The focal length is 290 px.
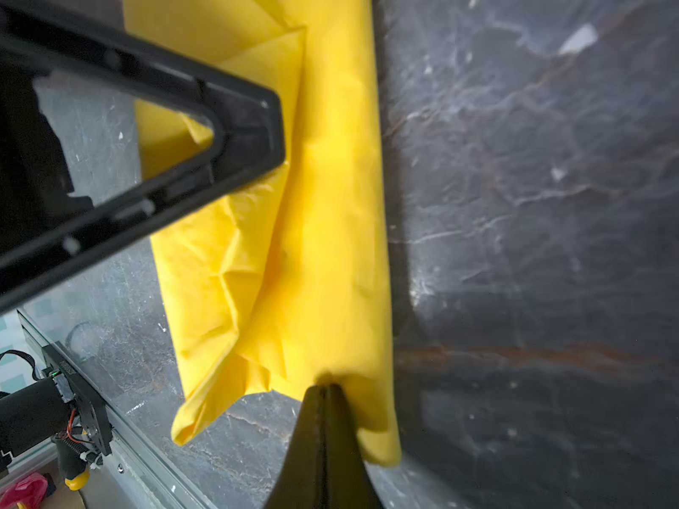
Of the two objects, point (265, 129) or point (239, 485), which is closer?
point (265, 129)

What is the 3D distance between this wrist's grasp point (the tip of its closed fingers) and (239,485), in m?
0.113

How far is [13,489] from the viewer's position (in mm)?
503

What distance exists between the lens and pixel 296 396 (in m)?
0.102

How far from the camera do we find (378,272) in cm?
7.7

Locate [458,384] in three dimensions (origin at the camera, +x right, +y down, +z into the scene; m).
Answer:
(0.031, 0.032, 0.077)

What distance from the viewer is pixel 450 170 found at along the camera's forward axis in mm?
65

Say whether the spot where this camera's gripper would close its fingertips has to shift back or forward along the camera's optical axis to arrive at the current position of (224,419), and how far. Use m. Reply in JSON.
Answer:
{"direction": "forward", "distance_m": 0.057}

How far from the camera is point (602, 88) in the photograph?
50mm

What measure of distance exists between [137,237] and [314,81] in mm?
54

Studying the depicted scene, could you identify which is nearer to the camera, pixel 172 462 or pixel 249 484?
pixel 249 484

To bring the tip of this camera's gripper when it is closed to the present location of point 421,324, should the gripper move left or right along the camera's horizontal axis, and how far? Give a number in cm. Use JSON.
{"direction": "right", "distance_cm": 2.8}

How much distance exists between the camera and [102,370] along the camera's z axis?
26.6 centimetres

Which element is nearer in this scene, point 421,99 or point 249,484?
point 421,99

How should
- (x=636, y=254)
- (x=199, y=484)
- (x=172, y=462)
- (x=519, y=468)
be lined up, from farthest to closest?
(x=172, y=462)
(x=199, y=484)
(x=519, y=468)
(x=636, y=254)

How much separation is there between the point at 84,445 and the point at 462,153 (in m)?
0.558

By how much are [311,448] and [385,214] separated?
57 mm

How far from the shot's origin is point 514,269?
6.4 centimetres

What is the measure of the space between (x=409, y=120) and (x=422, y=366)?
61mm

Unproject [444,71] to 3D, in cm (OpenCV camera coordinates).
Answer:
(2.2, -3.7, 6.1)

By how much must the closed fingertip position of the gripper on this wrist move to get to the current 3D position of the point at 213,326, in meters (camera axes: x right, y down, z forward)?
(-0.037, -0.024, 0.000)

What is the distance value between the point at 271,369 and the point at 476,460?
0.066m

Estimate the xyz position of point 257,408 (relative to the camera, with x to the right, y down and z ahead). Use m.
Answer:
(-0.038, 0.067, 0.133)

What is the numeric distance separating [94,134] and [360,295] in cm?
18.5

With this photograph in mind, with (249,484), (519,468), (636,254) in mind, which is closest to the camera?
(636,254)

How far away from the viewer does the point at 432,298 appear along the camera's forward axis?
0.246 ft

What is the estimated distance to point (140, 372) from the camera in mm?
209
